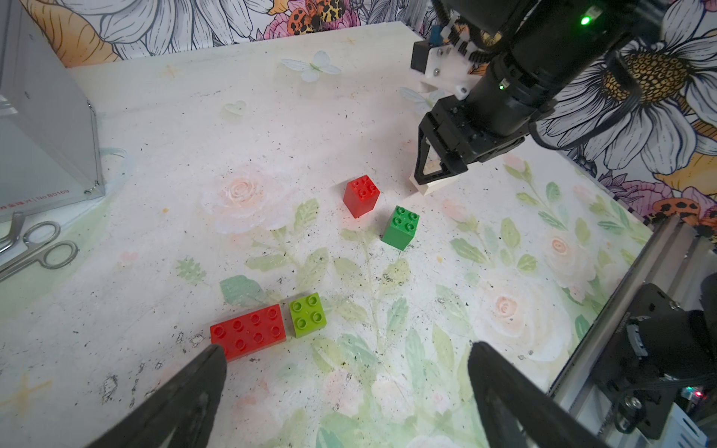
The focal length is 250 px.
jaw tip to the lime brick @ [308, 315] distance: 16.2 centimetres.
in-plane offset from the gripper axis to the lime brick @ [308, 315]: Left: 4.2 centimetres / down: 10.4 centimetres.
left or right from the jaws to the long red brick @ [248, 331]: Left.
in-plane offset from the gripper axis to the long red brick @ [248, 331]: Left: 9.4 centimetres / down: 10.5 centimetres.
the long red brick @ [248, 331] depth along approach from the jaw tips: 10.0 centimetres.
